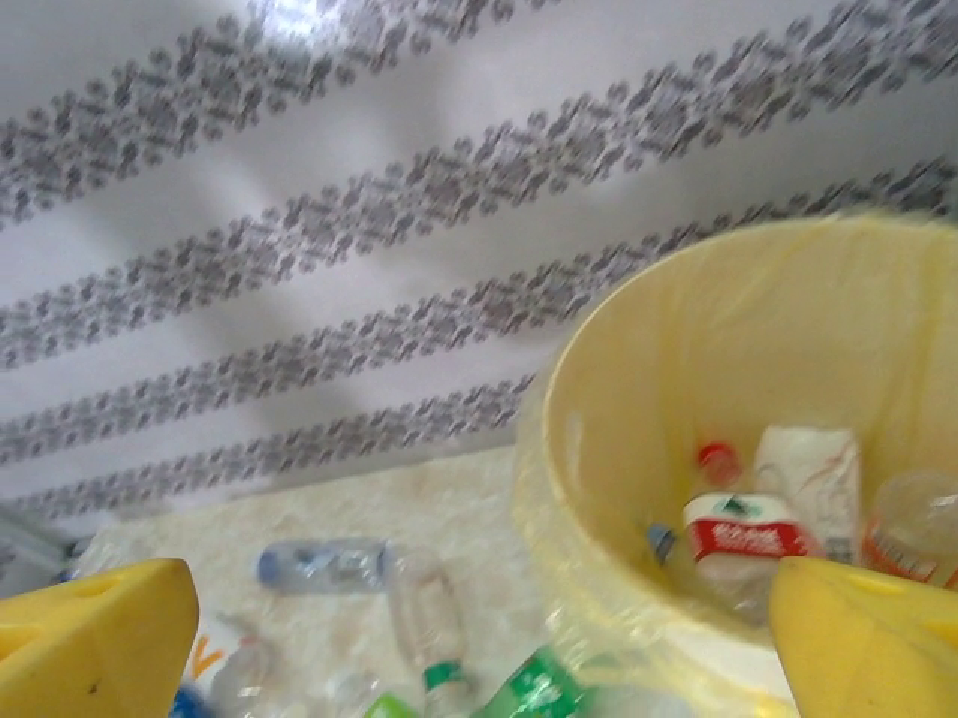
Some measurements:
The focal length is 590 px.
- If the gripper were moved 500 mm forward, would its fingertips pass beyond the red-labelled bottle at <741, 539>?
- yes
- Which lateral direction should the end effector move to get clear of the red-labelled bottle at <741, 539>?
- left
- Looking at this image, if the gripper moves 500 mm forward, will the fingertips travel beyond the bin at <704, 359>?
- yes
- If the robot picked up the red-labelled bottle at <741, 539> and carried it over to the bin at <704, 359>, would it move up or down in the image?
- up
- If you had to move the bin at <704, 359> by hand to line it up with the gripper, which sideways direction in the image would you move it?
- left
